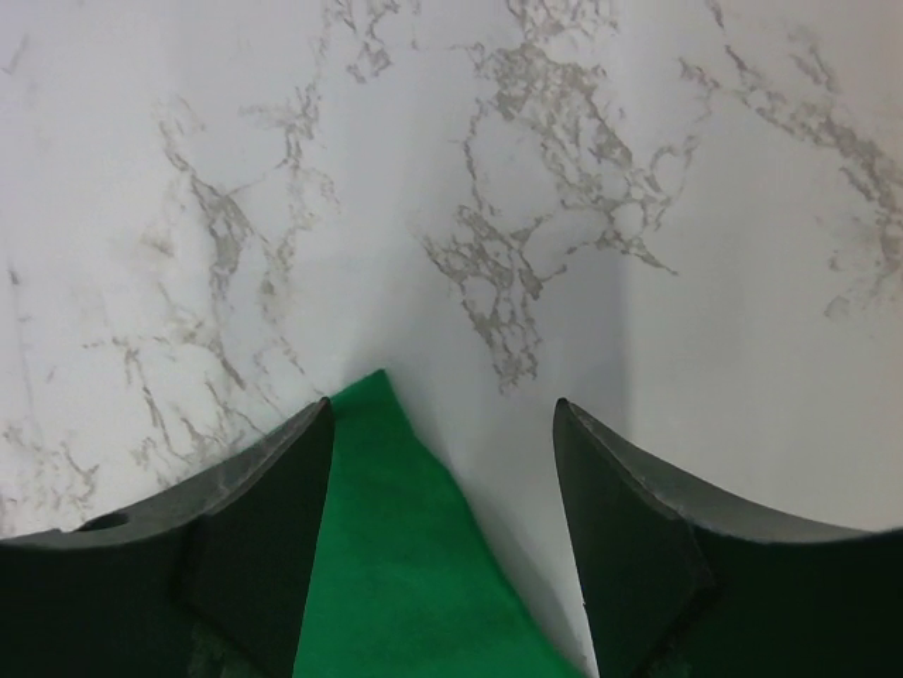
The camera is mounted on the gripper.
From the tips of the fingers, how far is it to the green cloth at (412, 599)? 0.055 m
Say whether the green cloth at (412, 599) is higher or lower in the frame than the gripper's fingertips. lower
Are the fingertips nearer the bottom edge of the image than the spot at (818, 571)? no
